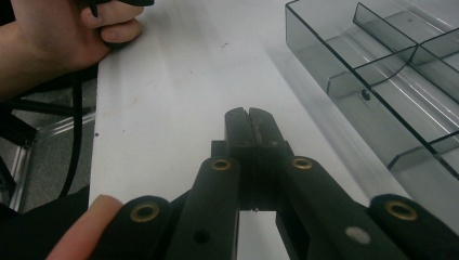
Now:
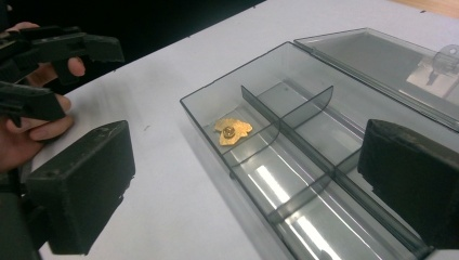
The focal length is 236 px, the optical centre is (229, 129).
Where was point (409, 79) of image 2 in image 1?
out of view
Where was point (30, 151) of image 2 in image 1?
[99, 53]
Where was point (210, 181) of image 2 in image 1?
[305, 110]
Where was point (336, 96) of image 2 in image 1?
out of view
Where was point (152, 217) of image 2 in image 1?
hidden
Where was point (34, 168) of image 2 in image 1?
[100, 72]
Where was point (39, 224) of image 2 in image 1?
on the gripper
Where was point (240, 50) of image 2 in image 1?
out of view
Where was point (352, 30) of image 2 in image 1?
out of view
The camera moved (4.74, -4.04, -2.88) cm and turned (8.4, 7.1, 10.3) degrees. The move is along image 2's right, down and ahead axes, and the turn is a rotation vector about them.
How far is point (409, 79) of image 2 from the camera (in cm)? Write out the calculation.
In image 1: out of view, so can't triangulate
Depth ≈ 22.4 cm
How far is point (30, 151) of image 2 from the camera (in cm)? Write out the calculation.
In image 1: (99, 53)
Lens distortion: small
With the camera's turn undone = (99, 53) rotated by (-8.4, -7.1, -10.3) degrees = (53, 113)
Parallax in y = 113 - 151 = -38 px
Pixels from centre = 113 - 129 = -16 px
Depth = (focal length · move down - pixels from centre · move ahead) / parallax = (236 · (-4.04) - (-16) · (-2.88)) / (-38) = (-953.44 - 46.08) / (-38) = -999.52 / (-38) = 26.3 cm
